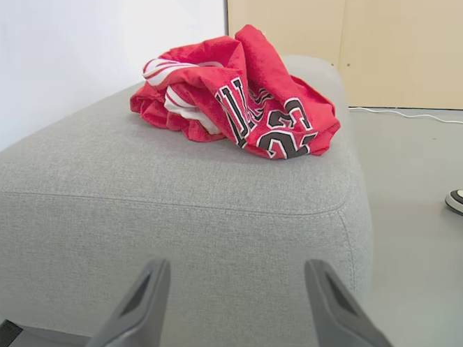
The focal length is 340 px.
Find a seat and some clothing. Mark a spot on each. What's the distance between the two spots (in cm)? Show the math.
Seat: pixel (161, 211), depth ~ 36.4 cm
Clothing: pixel (245, 98), depth ~ 38.3 cm
Gap across the image ~ 15.4 cm
Depth gap = 38.3 - 36.4 = 1.9 cm
Straight-line distance = sqrt(gap across the image**2 + depth gap**2) = sqrt(15.4**2 + 1.9**2) = 15.5 cm
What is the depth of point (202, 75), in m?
0.368
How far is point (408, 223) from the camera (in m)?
0.898
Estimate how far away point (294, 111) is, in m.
0.372
